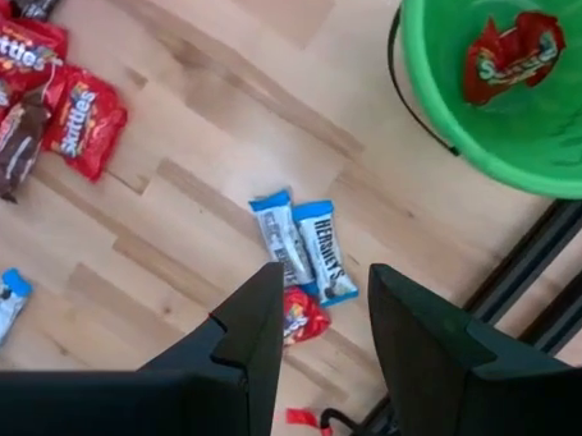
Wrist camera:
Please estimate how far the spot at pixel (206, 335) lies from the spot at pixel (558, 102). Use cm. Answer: Roughly 32.3 cm
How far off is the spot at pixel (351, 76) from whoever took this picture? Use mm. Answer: Roughly 323 mm
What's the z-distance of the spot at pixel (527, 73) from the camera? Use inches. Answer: Roughly 10.8 in
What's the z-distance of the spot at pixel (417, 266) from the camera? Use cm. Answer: Roughly 34.8 cm
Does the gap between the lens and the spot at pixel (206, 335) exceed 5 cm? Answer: Yes
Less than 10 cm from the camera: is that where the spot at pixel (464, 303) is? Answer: No
